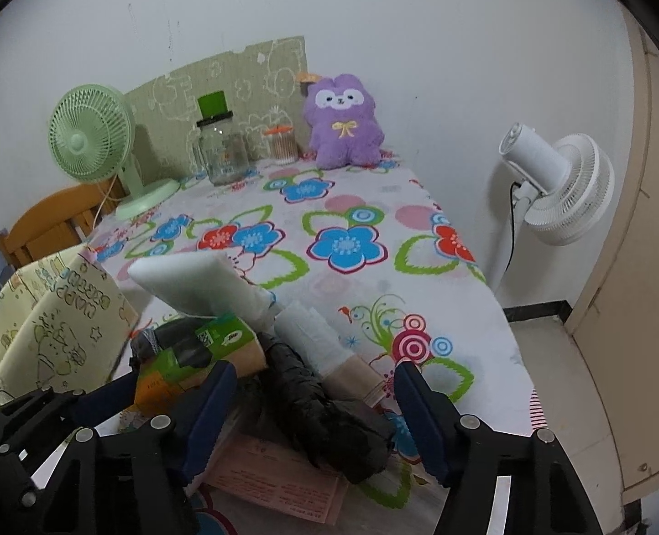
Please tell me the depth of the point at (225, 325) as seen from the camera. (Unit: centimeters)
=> approximately 14.5 centimeters
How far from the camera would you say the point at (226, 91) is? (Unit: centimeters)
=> approximately 51.2 centimeters
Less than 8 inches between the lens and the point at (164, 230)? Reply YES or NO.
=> NO
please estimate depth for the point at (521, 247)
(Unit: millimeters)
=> approximately 786 millimeters
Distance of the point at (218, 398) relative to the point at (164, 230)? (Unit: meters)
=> approximately 0.394 meters
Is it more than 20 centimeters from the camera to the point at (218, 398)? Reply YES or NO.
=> NO
